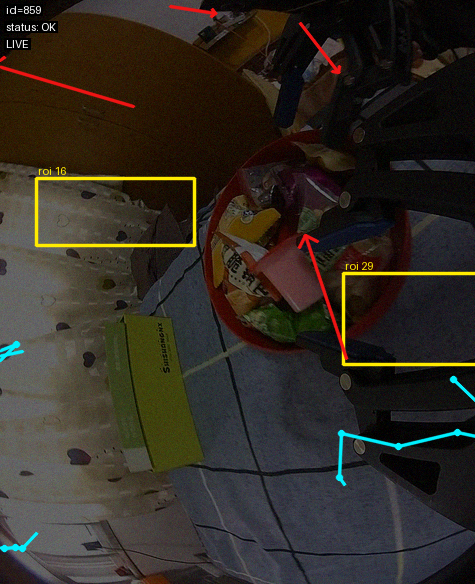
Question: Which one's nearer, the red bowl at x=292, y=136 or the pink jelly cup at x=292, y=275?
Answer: pink jelly cup

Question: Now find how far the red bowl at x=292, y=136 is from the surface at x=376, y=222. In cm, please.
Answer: 18.3

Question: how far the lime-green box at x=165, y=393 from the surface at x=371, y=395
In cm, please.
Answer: 33.7

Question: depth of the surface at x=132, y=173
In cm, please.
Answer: 76.8

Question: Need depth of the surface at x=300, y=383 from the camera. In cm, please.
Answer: 20.9

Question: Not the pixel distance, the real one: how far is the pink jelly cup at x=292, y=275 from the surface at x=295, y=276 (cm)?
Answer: 0.2

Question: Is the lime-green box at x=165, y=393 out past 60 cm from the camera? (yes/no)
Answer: no

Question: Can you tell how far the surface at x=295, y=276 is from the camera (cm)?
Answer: 13.7

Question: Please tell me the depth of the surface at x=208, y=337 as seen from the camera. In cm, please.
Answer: 32.2

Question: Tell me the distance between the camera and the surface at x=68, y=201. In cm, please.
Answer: 59.0

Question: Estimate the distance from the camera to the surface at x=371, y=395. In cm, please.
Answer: 6.2

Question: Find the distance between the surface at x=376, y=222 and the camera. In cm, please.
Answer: 6.7

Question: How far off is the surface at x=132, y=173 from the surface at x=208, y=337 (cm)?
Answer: 84.4

